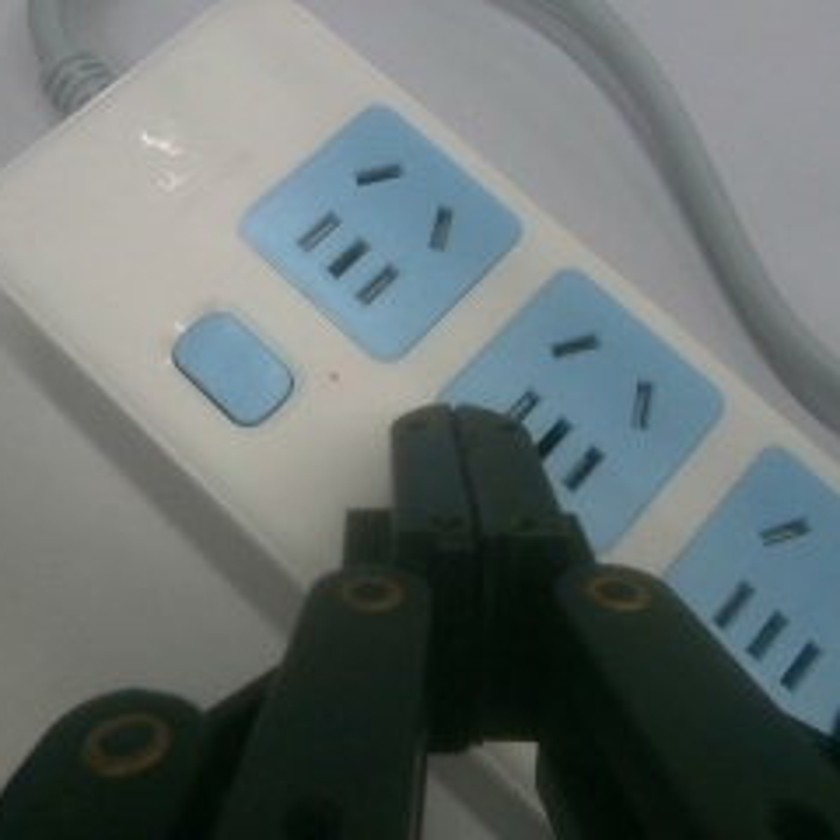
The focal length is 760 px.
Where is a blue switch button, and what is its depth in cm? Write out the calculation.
Location: (232, 369)
Endpoints: (191, 326), (275, 410)
Size in the image = sqrt((275 - 191)**2 + (410 - 326)**2) = 119 px
True size ~ 1.8 cm
Distance = focal length * true size / size in the image = 760 * 1.8 / 119 = 11.5 cm
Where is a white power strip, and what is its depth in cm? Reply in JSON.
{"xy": [96, 225], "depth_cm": 11.7}
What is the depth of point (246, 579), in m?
0.13
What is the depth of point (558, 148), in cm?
16.1
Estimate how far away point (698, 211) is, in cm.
15.8
